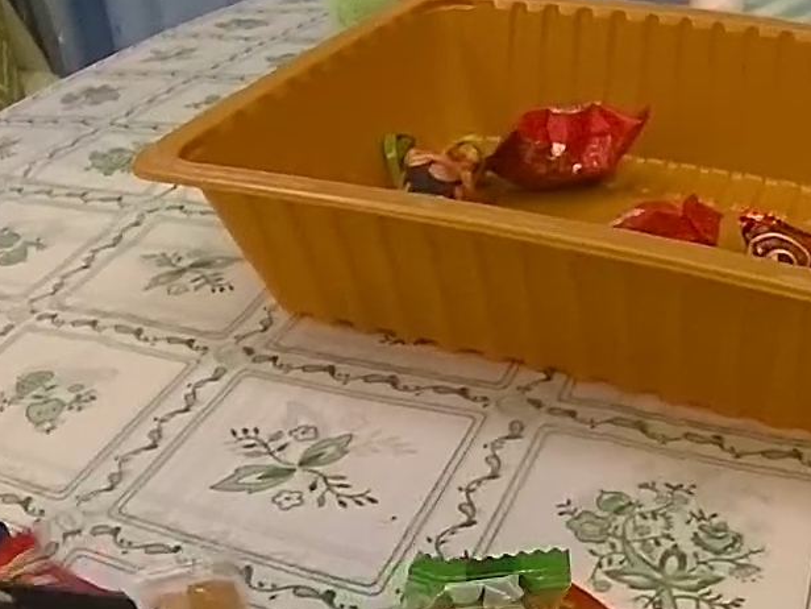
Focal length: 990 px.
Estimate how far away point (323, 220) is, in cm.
27.8
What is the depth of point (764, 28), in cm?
37.0
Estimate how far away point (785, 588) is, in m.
0.222
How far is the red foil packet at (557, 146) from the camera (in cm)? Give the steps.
True size ≈ 5.7 cm
Edge pixels: (491, 154), (635, 138)
Apparent size = √((635 − 491)² + (154 − 138)²) = 145 px
Depth = focal length × true size / apparent size = 990 × 5.7 / 145 = 38.9 cm
